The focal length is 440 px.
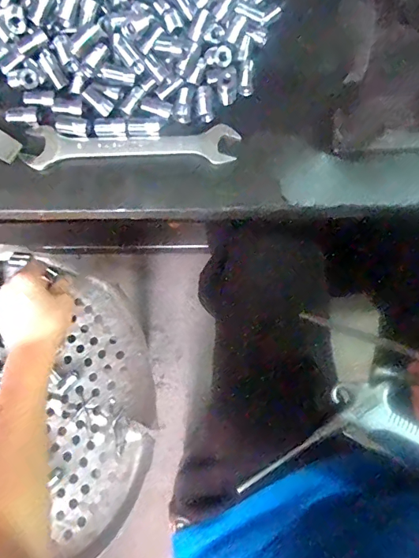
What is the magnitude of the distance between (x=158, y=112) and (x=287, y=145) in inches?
4.45

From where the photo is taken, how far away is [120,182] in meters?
0.381

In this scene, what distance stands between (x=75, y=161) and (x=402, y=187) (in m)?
0.278

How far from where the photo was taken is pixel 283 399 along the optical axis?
44.1cm

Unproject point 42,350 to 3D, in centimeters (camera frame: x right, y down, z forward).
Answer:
(-15.6, 6.7, 41.6)

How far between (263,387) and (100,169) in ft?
0.857

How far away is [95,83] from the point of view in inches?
14.68

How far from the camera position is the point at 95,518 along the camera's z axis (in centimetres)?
49.9

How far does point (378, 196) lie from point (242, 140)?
0.125 metres

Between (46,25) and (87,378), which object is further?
(87,378)

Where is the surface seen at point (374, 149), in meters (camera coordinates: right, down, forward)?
(0.140, -0.110, 0.373)

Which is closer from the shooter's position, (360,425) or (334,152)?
(334,152)

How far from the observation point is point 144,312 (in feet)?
3.074

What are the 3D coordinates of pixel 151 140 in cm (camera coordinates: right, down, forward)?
(-4.9, -11.7, 37.4)

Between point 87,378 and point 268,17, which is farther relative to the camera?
point 87,378

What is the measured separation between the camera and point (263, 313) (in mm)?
463

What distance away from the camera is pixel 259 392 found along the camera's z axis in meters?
0.448

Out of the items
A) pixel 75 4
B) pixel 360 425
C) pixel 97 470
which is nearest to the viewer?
pixel 75 4

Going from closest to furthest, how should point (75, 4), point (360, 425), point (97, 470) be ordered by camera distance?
point (75, 4) → point (360, 425) → point (97, 470)

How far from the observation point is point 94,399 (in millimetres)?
533

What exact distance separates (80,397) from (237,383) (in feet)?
0.679

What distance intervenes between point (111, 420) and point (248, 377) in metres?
0.180

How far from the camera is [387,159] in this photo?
373 millimetres
